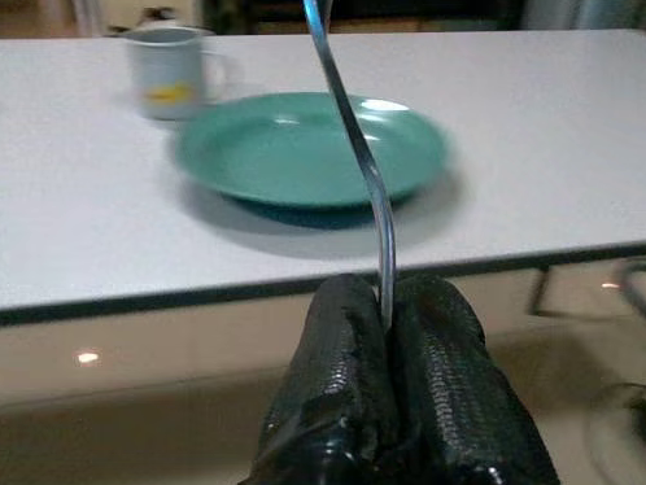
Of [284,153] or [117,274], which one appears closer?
[117,274]

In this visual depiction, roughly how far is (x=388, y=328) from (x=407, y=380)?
0.045 ft

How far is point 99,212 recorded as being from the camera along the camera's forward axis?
39.4 cm

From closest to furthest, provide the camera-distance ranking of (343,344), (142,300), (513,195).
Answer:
1. (343,344)
2. (142,300)
3. (513,195)

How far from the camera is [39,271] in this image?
33.6 centimetres

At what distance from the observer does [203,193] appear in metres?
0.414

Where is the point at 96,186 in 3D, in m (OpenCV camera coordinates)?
(-0.180, -0.045, 0.428)

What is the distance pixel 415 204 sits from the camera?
0.399 metres

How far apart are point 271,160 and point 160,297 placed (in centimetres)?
17.2

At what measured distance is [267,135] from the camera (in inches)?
18.57

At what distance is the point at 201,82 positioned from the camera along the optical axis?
513 mm

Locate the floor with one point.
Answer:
[83,379]

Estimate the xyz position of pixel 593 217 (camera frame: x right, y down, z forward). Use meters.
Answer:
(0.205, -0.019, 0.391)

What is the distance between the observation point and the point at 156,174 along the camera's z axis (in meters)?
0.444

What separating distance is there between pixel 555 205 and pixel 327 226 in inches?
7.11

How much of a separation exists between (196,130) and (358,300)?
38.7 cm

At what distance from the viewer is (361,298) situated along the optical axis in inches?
3.21

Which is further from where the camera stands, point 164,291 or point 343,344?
point 164,291
